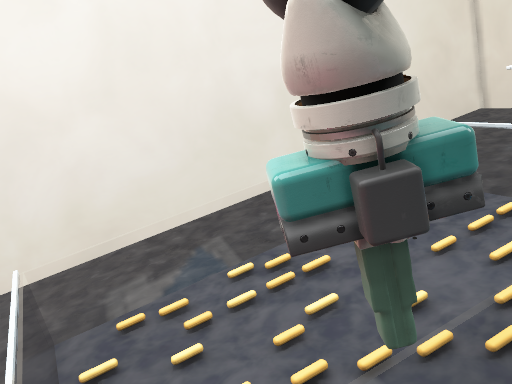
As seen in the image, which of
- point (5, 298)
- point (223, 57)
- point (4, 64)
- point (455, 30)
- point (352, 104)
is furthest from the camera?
point (455, 30)

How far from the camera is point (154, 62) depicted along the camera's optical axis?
1666 mm

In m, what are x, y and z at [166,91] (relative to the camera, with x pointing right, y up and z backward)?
(-0.327, 0.368, -1.701)

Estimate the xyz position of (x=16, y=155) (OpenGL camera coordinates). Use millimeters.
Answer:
(-782, 119, -1520)

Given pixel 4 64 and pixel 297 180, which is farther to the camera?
pixel 4 64

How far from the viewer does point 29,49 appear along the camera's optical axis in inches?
58.59

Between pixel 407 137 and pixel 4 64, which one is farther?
pixel 4 64

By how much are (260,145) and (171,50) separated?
0.507m

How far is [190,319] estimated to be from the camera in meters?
0.682

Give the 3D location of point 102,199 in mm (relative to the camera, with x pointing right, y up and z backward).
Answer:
(-548, -27, -1662)

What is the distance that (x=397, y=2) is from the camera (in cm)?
209.4

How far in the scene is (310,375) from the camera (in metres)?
0.512

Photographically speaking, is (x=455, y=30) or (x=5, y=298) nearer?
(x=5, y=298)

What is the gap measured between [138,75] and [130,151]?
0.271m

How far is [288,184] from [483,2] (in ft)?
8.061

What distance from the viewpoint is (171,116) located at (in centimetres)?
172.4

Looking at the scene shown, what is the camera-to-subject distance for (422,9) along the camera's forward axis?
216.3cm

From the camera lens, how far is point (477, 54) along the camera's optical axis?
7.757ft

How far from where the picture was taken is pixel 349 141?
235 mm

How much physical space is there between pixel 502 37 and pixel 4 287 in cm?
238.1

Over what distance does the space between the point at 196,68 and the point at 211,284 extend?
1127 mm

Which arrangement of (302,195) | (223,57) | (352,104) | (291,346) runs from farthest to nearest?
1. (223,57)
2. (291,346)
3. (302,195)
4. (352,104)

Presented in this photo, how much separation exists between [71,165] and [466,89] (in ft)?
6.302
